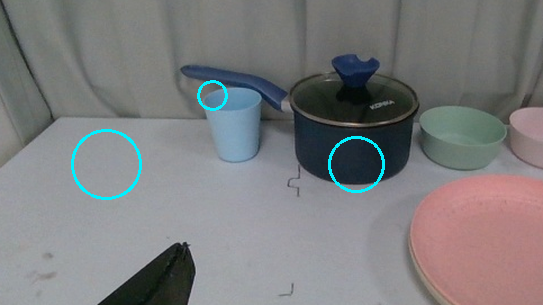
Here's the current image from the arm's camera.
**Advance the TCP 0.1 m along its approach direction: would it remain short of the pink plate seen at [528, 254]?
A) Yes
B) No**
A) Yes

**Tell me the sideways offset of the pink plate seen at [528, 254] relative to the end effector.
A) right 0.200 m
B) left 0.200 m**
A) right 0.200 m

